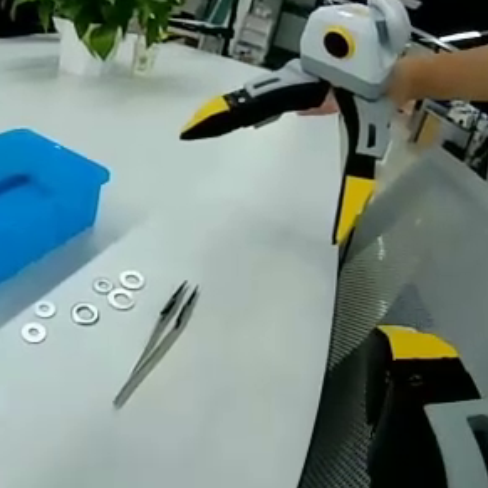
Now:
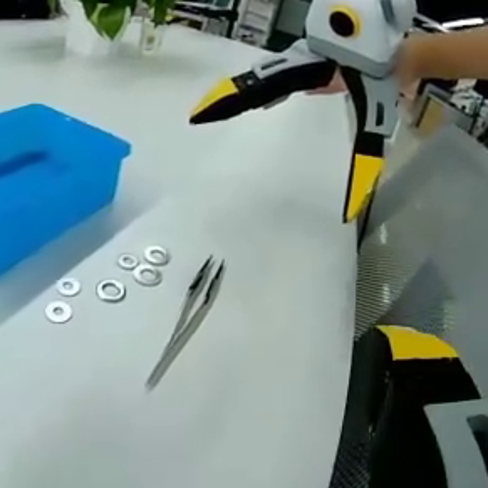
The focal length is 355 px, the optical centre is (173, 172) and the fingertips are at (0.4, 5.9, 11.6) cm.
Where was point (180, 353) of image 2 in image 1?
[148, 375]
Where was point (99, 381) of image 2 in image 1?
[72, 400]
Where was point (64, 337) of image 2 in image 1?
[39, 357]
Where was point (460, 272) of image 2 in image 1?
[441, 297]
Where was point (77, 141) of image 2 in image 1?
[60, 167]
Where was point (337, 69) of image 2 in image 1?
[330, 90]
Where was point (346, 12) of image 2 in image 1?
[341, 33]
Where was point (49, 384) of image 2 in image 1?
[23, 400]
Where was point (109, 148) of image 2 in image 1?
[90, 174]
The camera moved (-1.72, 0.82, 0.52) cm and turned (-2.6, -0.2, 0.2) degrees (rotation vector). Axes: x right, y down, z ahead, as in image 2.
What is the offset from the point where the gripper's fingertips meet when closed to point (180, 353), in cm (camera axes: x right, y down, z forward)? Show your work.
Match in image 1: (148, 375)
Lens distortion: too large to triangulate
Depth by eye ≈ 18.7 cm
Right of the camera ≈ 0.4 cm
Down from the camera ≈ 10.5 cm
From the fingertips = (right, down, depth) − fingertips = (0.4, 10.5, 18.7) − (0.4, 5.9, 11.6) = (0.0, 4.6, 7.1) cm
Between the fingers? no
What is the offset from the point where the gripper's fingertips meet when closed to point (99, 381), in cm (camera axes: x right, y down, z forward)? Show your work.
Match in image 1: (72, 400)
Lens distortion: too large to triangulate
Depth by eye ≈ 16.0 cm
Right of the camera ≈ -3.9 cm
Down from the camera ≈ 11.0 cm
From the fingertips = (right, down, depth) − fingertips = (-3.9, 11.0, 16.0) − (0.4, 5.9, 11.6) = (-4.3, 5.1, 4.4) cm
Between the fingers? no
